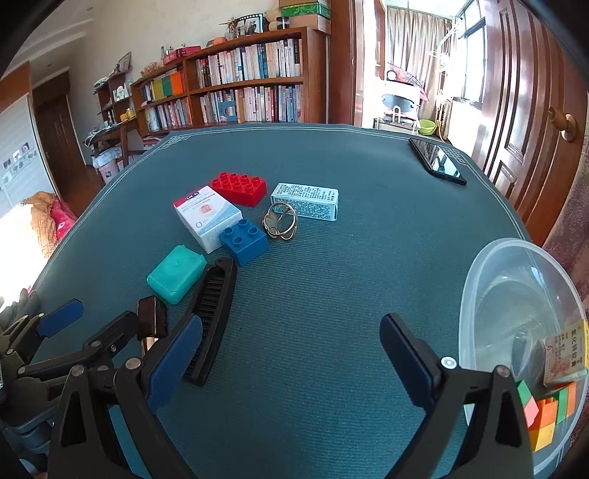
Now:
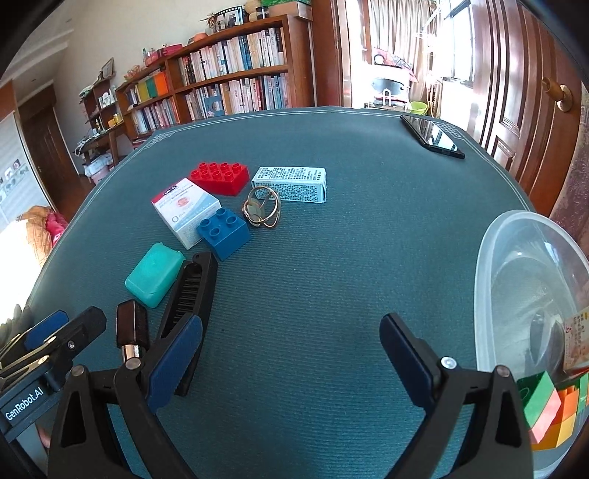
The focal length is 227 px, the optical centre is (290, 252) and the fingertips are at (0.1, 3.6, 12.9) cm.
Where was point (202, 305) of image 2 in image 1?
[224, 305]
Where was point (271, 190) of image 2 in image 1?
[289, 206]
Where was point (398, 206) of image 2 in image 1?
[400, 228]
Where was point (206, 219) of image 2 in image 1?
[229, 228]
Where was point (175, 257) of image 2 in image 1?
[198, 259]
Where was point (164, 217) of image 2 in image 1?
[187, 222]
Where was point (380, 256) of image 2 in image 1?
[381, 272]
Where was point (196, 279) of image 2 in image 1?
[218, 282]
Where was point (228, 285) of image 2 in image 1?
[246, 289]
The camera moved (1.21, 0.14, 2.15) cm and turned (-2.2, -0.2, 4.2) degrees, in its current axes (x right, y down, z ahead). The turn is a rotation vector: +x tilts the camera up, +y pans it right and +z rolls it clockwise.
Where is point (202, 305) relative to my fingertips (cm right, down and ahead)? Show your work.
Same point in image 1: (224, 305)
Lens distortion: too large to triangulate
Estimated depth: about 13.3 cm
Right of the camera: about -5.5 cm
Down from the camera: about 3.4 cm
From the fingertips = (right, down, depth) - fingertips = (-5.5, 3.4, 13.3) - (0.1, 3.6, 12.9) = (-5.6, -0.2, 0.4) cm
Between the fingers? no
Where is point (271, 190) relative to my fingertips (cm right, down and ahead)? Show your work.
Same point in image 1: (289, 206)
Lens distortion: too large to triangulate
Estimated depth: about 17.4 cm
Right of the camera: about -1.5 cm
Down from the camera: about -4.9 cm
From the fingertips = (right, down, depth) - fingertips = (-1.5, -4.9, 17.4) - (0.1, 3.6, 12.9) = (-1.6, -8.5, 4.5) cm
Between the fingers? no
